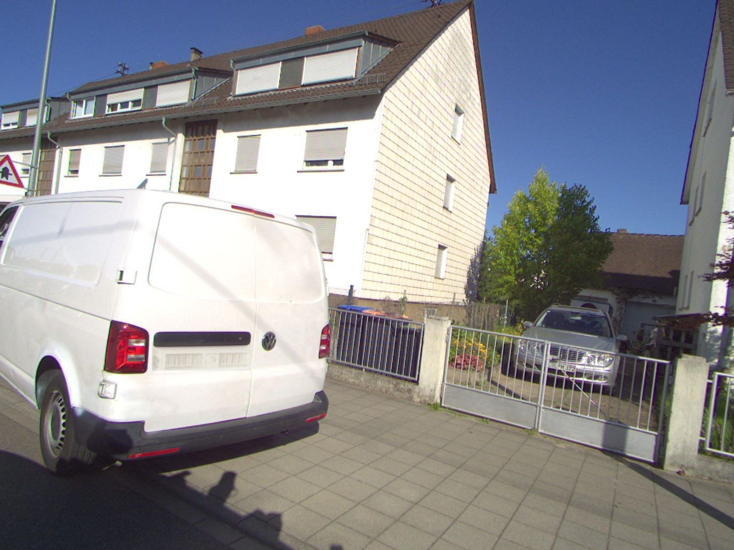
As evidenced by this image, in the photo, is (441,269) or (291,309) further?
(441,269)

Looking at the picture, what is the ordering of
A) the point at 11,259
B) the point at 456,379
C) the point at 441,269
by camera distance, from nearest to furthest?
the point at 11,259
the point at 456,379
the point at 441,269

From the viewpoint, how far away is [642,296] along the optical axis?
22.2 metres

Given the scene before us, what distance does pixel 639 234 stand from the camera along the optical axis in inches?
980

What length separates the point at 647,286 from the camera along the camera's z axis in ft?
72.3

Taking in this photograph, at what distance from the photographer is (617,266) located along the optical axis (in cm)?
2370

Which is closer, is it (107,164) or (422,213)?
(422,213)

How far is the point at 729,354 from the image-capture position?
353 inches

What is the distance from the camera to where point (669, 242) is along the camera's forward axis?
23.8 meters

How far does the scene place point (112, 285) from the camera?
8.83 ft

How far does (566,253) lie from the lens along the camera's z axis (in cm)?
1847

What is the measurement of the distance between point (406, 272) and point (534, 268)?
5135 millimetres

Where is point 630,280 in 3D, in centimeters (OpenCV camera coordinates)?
(1316, 25, 2263)

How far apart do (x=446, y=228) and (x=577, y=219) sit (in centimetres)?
497

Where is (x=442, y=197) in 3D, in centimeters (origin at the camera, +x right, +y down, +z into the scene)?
(297, -294, 1797)

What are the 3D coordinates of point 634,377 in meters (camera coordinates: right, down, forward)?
(6.44, 2.38, 10.84)

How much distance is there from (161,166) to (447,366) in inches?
682

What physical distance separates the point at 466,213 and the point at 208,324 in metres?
18.7

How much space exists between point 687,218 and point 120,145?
2360 centimetres

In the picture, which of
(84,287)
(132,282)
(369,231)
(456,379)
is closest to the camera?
(132,282)

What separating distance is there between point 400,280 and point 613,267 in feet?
46.9

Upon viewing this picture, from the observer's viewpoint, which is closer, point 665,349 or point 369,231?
point 665,349

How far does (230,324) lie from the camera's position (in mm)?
3009
